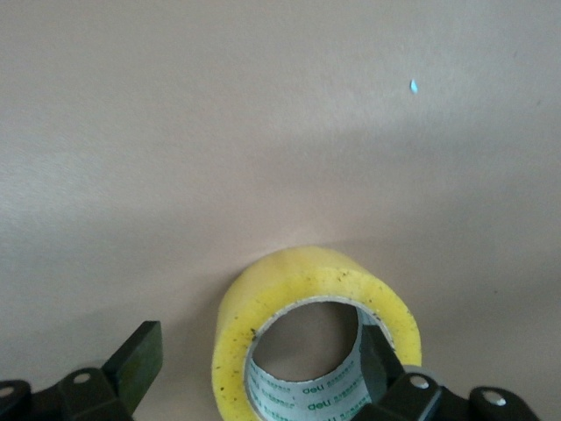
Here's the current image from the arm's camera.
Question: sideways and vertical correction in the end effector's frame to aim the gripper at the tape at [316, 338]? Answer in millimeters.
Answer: 32 mm right, then 23 mm down

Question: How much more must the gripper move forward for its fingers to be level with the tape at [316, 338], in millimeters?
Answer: Roughly 53 mm

